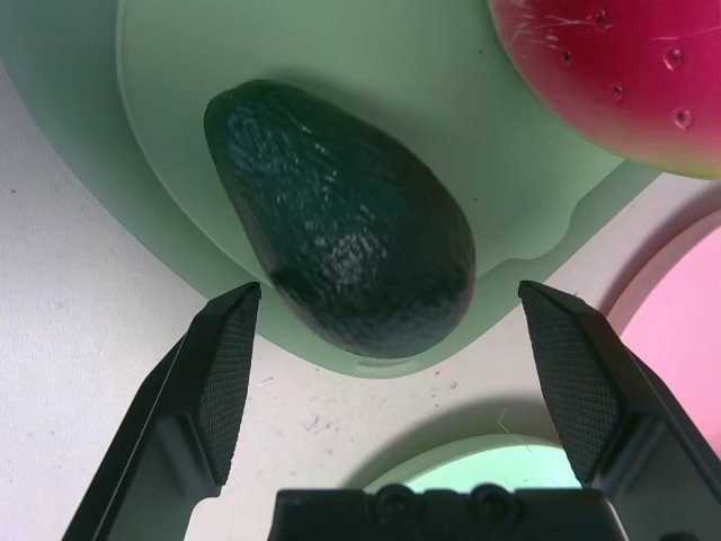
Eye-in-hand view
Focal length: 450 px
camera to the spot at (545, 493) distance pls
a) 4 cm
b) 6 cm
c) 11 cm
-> b
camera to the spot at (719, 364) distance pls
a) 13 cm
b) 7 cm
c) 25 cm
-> c
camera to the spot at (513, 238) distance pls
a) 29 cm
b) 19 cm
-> b
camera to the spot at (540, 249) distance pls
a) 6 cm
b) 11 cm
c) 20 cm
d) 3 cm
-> c
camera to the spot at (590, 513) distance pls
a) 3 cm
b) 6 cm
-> b
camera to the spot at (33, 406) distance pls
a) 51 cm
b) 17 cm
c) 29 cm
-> b
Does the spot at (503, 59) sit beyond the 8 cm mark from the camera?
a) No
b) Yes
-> b
